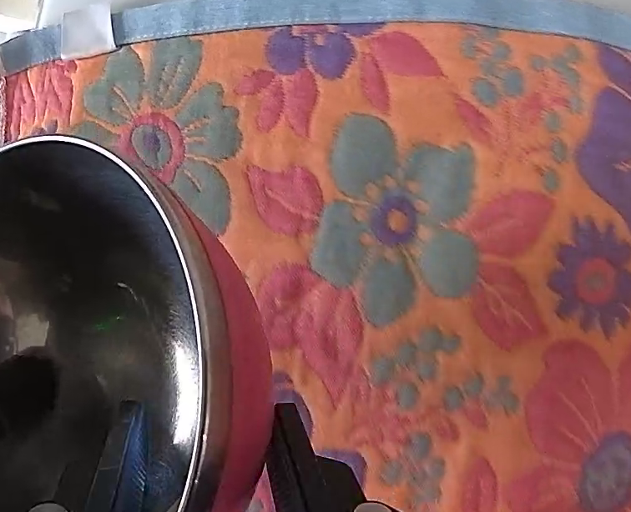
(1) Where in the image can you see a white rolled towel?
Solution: I don't see a white rolled towel.
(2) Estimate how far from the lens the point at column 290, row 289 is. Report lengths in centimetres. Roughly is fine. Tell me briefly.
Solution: Estimated at 21 cm.
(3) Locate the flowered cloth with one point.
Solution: column 565, row 280
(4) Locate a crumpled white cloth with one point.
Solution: I can't see the crumpled white cloth here.
